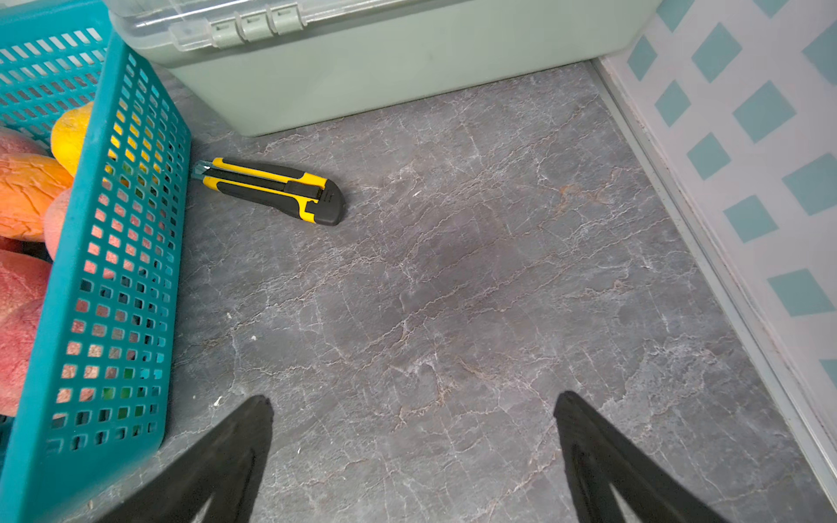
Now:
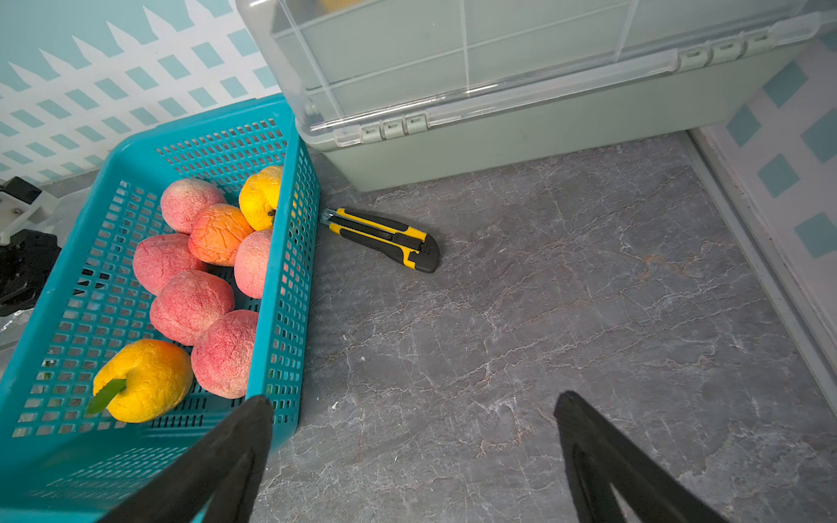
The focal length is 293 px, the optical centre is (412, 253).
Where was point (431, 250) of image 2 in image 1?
[332, 197]
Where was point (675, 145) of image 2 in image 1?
[584, 75]
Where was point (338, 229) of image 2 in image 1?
[214, 183]
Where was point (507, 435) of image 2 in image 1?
[429, 396]
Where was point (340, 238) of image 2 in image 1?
[220, 195]
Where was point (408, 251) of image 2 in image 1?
[305, 201]
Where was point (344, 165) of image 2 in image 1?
[206, 93]
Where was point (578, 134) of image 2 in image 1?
[489, 57]
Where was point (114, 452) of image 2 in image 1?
out of view
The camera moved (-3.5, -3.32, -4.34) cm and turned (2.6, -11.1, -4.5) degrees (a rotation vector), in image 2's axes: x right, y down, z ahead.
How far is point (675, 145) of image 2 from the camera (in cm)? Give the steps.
In image 1: (584, 75)
Lens distortion: small, but non-square pixels can throw off triangulation
Depth by eye ≈ 30.2 cm
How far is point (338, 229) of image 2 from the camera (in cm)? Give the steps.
In image 1: (214, 183)
Lens distortion: small
With the camera's turn undone = (214, 183) rotated by (-2.6, 11.1, 4.5) degrees = (294, 192)
Shift in x = 294 - 338 = -44 px
Pixels from centre = 294 - 412 = -118 px
Depth = (focal length * move right - pixels from centre * move ahead) / shift = (293 * (-3.5) - (-118) * (-4.34)) / (-44) = (-1025.5 - 512.12) / (-44) = -1537.62 / (-44) = 34.9 cm
